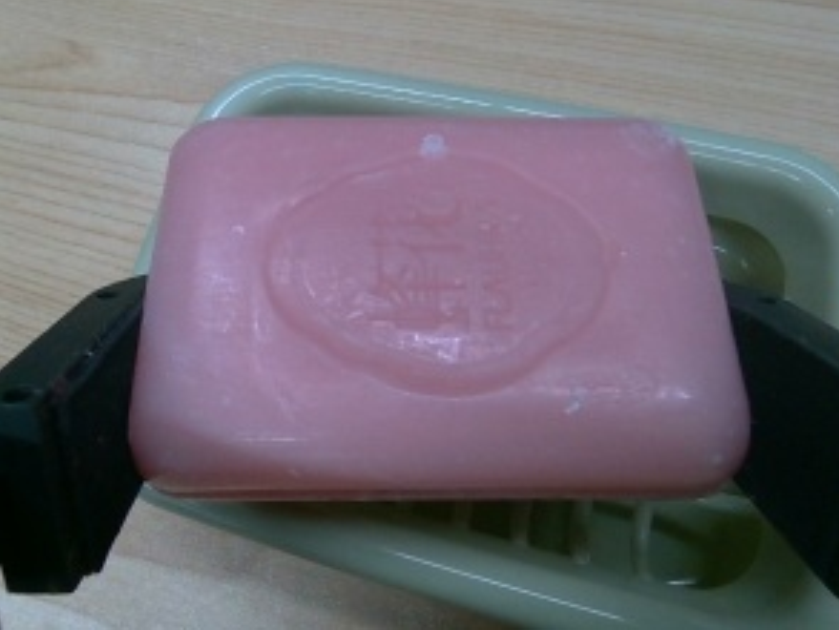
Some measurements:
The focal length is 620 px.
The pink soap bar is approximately 4.6 cm in width.
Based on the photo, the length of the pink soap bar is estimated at 6.8 cm.
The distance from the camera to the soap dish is 9.1 cm.
